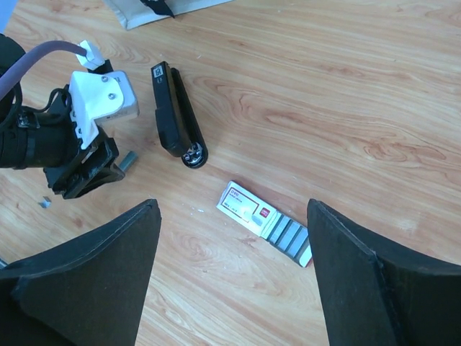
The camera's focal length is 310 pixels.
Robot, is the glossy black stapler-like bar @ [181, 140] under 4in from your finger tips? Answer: no
